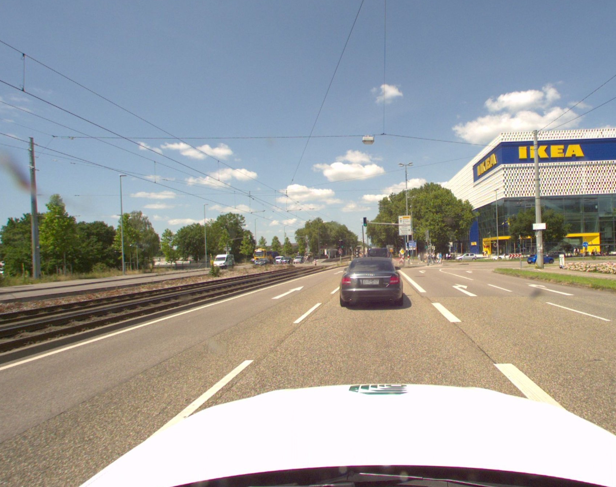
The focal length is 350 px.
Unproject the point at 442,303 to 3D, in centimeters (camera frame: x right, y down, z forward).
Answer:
(400, 175, 981)

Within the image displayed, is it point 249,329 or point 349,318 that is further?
point 349,318

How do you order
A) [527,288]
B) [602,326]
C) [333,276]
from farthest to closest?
[333,276], [527,288], [602,326]

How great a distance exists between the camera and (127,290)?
66.0 ft

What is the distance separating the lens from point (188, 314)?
33.0ft

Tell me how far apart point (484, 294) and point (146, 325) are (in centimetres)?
1014

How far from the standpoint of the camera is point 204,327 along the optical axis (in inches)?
320

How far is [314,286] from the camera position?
56.5 feet

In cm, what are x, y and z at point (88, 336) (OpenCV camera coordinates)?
(-407, 176, 765)

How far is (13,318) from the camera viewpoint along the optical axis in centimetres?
1136

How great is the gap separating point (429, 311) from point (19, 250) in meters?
86.7

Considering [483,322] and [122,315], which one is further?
[122,315]

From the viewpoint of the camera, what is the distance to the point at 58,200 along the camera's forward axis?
39.6m

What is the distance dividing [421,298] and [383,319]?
3.87m

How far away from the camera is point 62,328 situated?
893 cm

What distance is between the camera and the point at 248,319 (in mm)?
8915

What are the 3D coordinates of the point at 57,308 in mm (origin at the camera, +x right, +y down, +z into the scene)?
(-8692, 2305, 14550)

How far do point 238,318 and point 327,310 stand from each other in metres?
2.29

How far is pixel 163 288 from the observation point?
22.0m

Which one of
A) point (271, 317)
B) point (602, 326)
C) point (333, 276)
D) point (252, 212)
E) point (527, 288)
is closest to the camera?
point (602, 326)

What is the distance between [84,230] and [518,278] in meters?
87.4

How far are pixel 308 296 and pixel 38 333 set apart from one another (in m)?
7.20

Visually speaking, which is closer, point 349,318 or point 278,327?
point 278,327
